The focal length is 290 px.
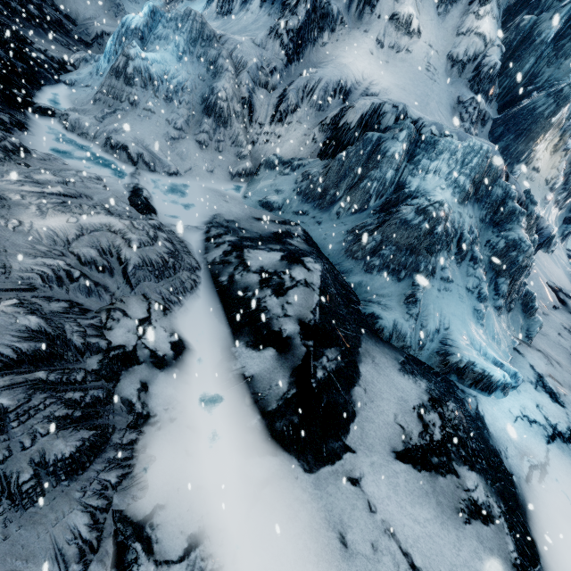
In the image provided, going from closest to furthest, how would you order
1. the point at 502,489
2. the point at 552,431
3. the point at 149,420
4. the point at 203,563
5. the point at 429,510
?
the point at 203,563, the point at 149,420, the point at 429,510, the point at 502,489, the point at 552,431

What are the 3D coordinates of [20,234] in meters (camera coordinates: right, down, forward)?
(-5.02, -0.97, 5.42)

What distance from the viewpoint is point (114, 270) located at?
6152mm

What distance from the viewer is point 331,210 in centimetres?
1139

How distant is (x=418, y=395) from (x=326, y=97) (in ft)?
44.9

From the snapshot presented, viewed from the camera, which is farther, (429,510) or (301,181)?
(301,181)

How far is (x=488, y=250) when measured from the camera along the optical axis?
1106 cm

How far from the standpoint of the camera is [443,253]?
1007 centimetres

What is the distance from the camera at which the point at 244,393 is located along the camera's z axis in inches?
227

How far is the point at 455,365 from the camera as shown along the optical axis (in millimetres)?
8180

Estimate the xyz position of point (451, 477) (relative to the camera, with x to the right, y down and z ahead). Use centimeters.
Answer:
(323, 375, 557)

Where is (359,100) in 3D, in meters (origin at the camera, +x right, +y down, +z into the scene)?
(3.18, -7.90, 12.18)

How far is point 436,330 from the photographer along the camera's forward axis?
8.83 meters

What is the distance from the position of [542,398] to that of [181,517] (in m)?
10.9

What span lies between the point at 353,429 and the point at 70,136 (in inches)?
523

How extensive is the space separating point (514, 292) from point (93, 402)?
13888 millimetres

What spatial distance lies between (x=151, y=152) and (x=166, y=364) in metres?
8.86

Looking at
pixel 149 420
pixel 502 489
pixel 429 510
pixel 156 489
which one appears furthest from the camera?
pixel 502 489

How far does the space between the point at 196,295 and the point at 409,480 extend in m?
5.98

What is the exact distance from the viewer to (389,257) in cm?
953

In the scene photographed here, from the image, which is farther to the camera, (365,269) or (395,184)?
(395,184)

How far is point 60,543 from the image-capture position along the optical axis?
3318 mm
